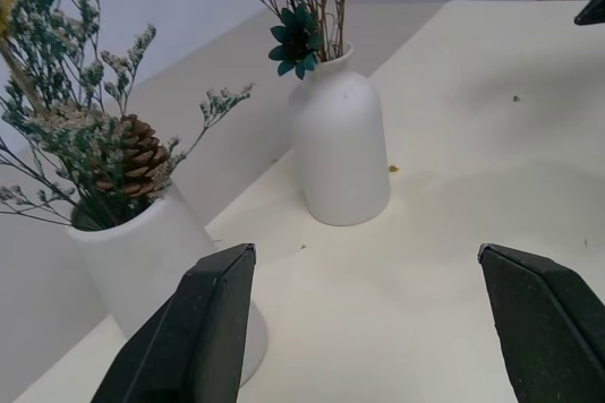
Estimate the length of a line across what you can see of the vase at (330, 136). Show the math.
True span ≈ 7.0 cm
Edges: (293, 141), (383, 131)
Apparent span = √((383 - 293)² + (141 - 131)²) = 91 px
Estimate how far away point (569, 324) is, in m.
0.068
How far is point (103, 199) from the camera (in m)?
0.201
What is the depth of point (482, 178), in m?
0.392
